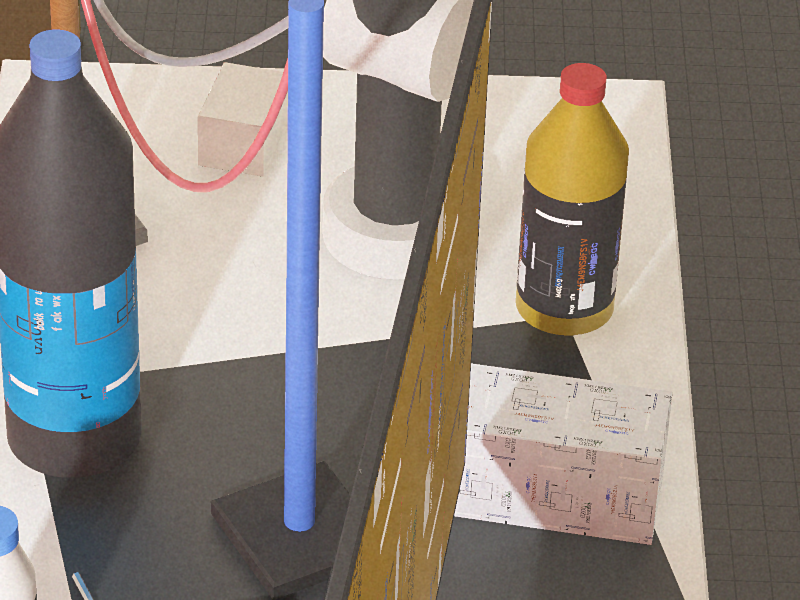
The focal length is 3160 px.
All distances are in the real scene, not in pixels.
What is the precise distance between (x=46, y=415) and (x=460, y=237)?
421 mm

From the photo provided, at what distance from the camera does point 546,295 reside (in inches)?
84.30

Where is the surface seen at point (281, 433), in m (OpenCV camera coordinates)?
(-0.078, 0.088, 2.075)

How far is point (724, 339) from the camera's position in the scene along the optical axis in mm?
3094

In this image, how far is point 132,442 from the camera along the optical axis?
2.051 m

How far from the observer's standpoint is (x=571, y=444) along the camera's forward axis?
196.4 centimetres

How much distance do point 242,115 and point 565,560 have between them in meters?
0.457

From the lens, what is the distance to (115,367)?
1993 mm

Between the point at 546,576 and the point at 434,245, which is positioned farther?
the point at 546,576

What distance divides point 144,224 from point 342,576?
917mm

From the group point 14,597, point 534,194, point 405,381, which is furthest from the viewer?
point 534,194

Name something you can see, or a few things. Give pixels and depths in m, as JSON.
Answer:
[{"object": "bottle", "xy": [67, 271], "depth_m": 1.926}]

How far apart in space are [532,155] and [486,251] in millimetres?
155

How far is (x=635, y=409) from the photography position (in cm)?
199.0

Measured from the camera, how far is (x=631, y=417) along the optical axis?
6.511 feet

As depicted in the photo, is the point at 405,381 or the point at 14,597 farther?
the point at 14,597

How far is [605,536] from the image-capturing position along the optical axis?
2007mm

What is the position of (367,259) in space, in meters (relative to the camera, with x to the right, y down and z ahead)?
(-0.023, -0.028, 2.187)
